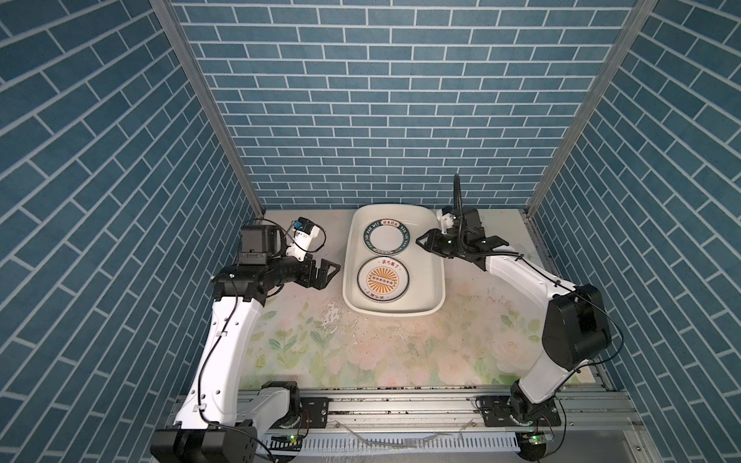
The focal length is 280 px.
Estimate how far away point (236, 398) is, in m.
0.421
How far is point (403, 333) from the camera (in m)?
0.897
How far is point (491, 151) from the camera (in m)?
1.049
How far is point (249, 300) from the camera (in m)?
0.458
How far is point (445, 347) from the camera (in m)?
0.870
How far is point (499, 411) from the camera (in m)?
0.748
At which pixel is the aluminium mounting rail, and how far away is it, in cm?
(369, 414), 76.4 cm
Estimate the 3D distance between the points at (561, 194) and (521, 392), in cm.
75.4
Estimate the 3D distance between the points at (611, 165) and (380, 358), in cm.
89.1
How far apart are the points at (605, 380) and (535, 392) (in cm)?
42.1
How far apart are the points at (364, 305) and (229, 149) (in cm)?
72.9
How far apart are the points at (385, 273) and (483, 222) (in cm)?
50.5
